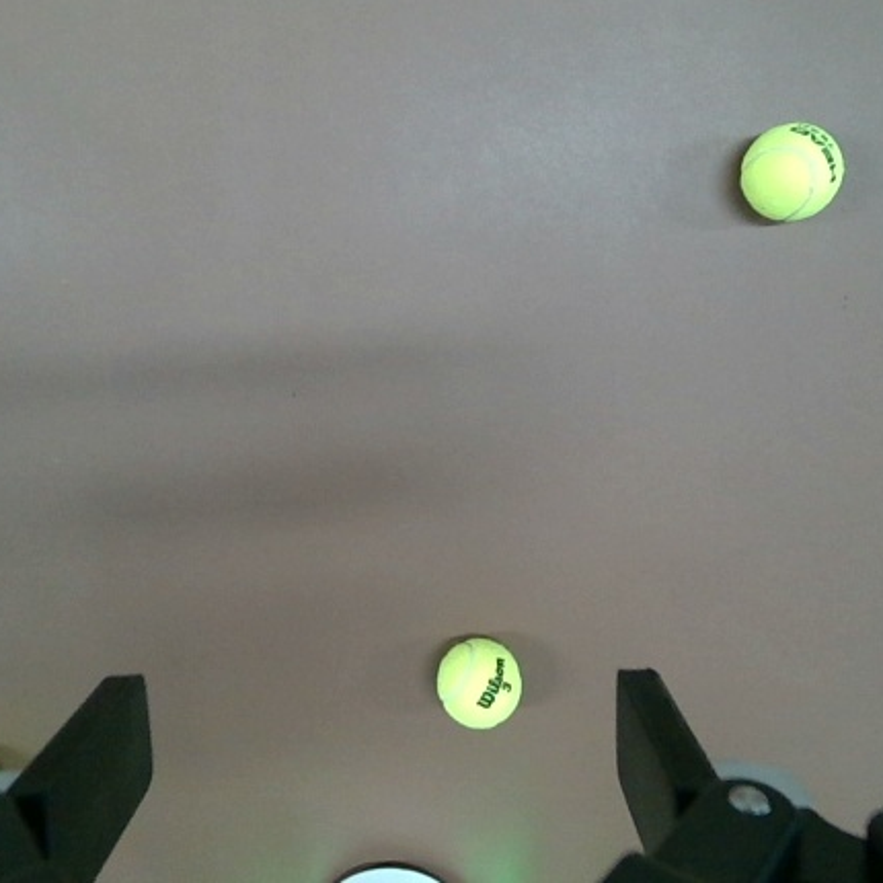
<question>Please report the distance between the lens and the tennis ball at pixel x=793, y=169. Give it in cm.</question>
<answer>~53.5 centimeters</answer>
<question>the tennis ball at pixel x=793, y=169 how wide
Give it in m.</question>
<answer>~0.064 meters</answer>
